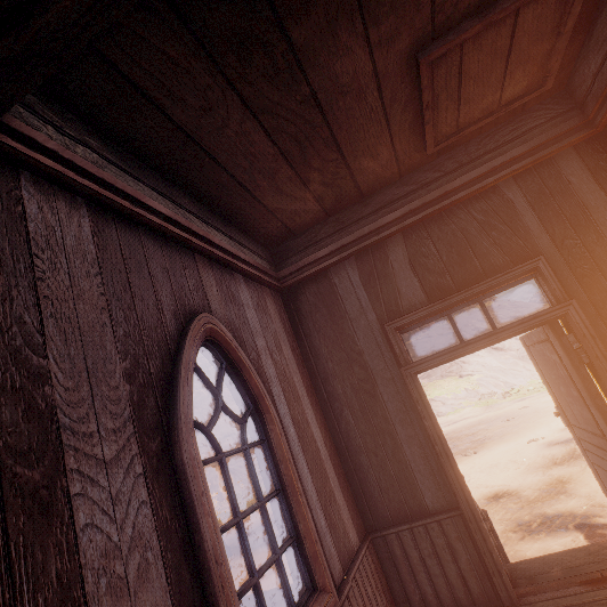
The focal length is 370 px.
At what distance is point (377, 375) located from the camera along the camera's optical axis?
13.3 ft

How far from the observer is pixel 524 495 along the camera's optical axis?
7.93m

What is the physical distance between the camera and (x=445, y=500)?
3.58m

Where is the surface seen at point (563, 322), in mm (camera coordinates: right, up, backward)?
(2618, -194, -3625)

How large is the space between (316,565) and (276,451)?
828 millimetres

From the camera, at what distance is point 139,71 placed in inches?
88.3

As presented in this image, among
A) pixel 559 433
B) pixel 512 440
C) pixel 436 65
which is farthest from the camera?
pixel 512 440

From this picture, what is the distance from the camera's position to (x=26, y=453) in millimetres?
1320

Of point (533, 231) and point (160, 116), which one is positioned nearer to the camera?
point (160, 116)

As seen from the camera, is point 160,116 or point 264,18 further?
point 160,116

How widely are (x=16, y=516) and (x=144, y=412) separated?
70cm

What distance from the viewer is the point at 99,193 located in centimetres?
222

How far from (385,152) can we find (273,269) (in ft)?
6.11

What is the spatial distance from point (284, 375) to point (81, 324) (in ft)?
7.21

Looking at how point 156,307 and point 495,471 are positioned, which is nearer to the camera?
point 156,307

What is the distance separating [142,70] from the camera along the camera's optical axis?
2241mm

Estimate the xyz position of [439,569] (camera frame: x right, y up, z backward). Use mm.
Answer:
(1335, -2603, -3457)

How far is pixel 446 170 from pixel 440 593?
4371 mm

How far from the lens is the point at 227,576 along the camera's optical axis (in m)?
1.77

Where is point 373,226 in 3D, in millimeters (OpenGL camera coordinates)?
(829, 895, -4291)

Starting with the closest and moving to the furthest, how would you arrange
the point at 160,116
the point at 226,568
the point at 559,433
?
the point at 226,568 < the point at 160,116 < the point at 559,433

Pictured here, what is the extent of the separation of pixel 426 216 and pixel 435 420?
222cm

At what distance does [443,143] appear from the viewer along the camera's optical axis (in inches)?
150
